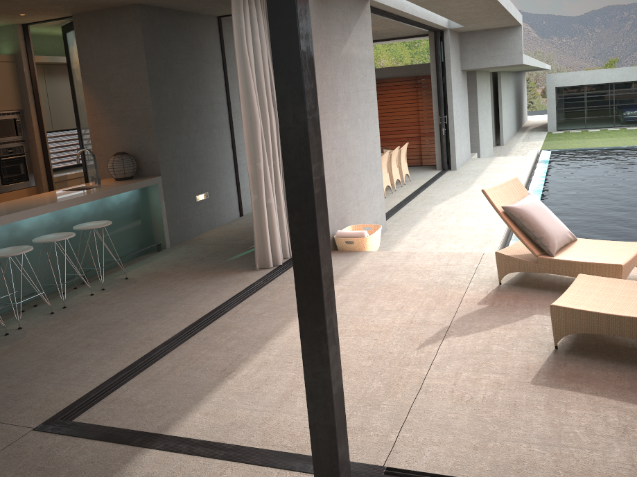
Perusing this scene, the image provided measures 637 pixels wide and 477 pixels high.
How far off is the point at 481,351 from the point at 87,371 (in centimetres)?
264

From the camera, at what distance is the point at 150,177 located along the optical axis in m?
7.46

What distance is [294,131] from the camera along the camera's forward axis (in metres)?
2.35

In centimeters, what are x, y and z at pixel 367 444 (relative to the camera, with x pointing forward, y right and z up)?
(312, 24, -102)

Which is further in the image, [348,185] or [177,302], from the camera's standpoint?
[348,185]

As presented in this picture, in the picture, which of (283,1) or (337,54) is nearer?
(283,1)

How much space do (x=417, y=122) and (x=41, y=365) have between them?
15938 mm

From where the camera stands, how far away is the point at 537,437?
3.03 m

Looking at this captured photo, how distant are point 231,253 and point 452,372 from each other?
388cm

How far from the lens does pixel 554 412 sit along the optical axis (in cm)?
322

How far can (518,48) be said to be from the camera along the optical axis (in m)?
14.4

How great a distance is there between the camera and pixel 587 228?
26.3 ft

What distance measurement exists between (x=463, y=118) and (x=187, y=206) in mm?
9421

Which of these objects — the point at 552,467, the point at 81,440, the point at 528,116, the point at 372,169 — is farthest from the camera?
the point at 528,116

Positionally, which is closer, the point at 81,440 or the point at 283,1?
the point at 283,1

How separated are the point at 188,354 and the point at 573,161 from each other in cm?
1211

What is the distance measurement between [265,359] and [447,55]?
11265 mm

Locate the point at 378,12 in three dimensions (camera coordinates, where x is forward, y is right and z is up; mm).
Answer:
(9393, 937, 3554)

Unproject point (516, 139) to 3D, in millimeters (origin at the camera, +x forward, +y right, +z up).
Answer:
(26743, 8768, 4392)

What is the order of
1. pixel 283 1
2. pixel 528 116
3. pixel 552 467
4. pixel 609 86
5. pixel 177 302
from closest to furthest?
pixel 283 1 → pixel 552 467 → pixel 177 302 → pixel 609 86 → pixel 528 116

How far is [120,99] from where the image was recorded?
7464 millimetres

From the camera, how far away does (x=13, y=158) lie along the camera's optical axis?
313 inches

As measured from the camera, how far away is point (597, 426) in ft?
10.1
